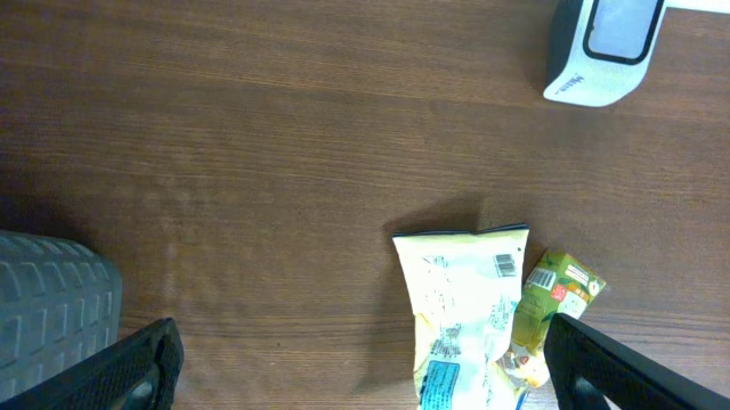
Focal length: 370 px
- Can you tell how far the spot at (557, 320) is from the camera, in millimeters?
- Maybe 90 millimeters.
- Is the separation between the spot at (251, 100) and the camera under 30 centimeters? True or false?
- false
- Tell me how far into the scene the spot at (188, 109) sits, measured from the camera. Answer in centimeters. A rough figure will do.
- Roughly 39 centimeters from the viewpoint.
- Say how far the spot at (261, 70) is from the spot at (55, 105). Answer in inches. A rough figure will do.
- Just about 8 inches.
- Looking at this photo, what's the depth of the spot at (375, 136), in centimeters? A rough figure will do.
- It's about 41 centimeters away.
